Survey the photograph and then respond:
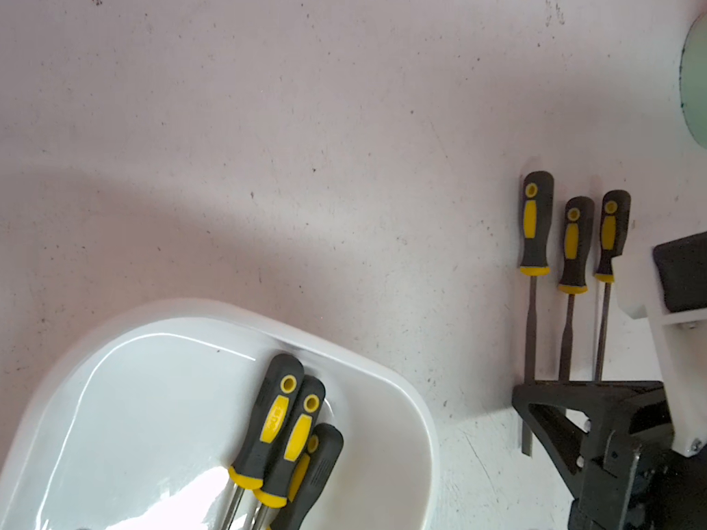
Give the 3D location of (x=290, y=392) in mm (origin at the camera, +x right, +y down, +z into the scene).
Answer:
(-31, 57, 213)

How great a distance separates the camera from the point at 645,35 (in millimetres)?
390

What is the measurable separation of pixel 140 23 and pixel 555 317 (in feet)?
1.00

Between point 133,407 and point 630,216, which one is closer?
point 133,407

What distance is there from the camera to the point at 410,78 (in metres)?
0.27

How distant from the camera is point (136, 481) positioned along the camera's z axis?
0.19 meters

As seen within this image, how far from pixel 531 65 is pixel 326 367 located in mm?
231

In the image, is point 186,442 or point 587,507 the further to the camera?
point 587,507

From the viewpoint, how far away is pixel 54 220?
0.17m

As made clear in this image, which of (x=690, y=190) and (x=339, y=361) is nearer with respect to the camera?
(x=339, y=361)

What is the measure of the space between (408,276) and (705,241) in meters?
0.14

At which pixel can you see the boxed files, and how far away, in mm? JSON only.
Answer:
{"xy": [287, 443], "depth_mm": 215}

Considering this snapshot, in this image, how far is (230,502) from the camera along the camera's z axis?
0.703 ft

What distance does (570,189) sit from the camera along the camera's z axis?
348mm

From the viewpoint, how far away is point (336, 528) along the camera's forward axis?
23.7cm

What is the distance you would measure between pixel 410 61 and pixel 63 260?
205 mm

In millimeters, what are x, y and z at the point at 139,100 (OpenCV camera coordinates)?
(-93, -66, 193)

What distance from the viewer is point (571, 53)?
0.34m
